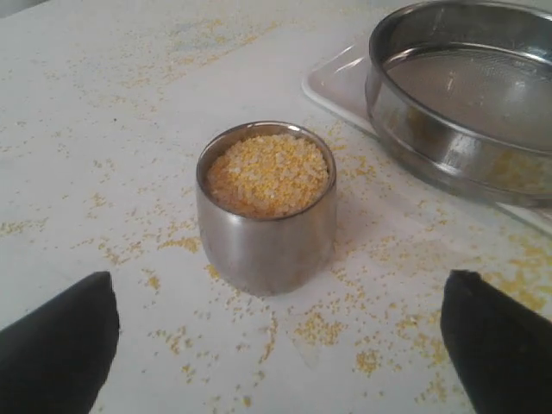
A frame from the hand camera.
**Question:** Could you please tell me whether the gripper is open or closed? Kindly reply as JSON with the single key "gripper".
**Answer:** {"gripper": "open"}

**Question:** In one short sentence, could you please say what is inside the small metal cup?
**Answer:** Yellow and whitish grains are in the small metal cup.

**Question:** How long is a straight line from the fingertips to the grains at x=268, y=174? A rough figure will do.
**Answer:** It measures 4 in.

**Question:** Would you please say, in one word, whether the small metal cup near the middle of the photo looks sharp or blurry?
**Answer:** Sharp

